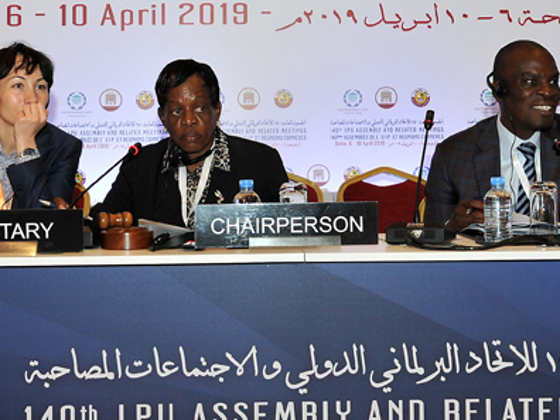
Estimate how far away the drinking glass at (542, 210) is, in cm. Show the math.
Opposite edges: (549, 181), (549, 232)
Real size across the view ~ 15.3 cm
Apparent size = 232 - 181 = 51 px
Focal length ~ 970 px
Depth = focal length * real size / apparent size = 970 * 15.3 / 51 = 291.0 cm
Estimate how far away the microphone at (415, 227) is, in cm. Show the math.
Opposite edges: (426, 111), (442, 242)
Real size across the view ~ 31.8 cm
Apparent size = sqrt((442 - 426)**2 + (242 - 111)**2) = 132 px
Depth = focal length * real size / apparent size = 970 * 31.8 / 132 = 233.7 cm
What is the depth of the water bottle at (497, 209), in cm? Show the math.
Opposite edges: (497, 176), (497, 241)
Real size across the view ~ 17.9 cm
Apparent size = 241 - 176 = 65 px
Depth = focal length * real size / apparent size = 970 * 17.9 / 65 = 267.1 cm
